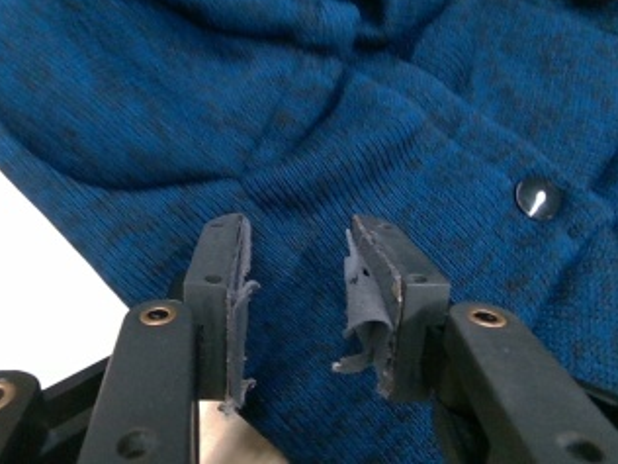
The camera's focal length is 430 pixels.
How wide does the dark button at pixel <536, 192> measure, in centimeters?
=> 1cm
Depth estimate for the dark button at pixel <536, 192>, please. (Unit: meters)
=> 0.10m
